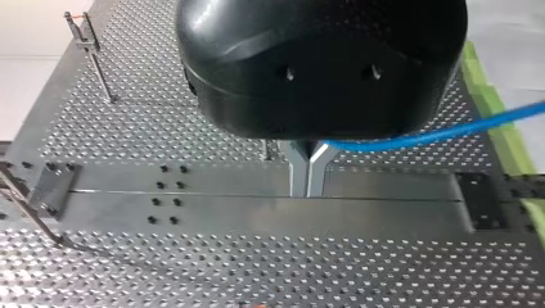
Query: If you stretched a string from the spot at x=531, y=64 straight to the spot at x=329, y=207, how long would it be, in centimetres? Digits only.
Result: 56.4
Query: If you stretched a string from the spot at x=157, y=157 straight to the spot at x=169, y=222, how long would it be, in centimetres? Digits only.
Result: 12.6
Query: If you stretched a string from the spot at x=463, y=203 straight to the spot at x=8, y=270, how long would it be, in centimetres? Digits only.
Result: 62.8
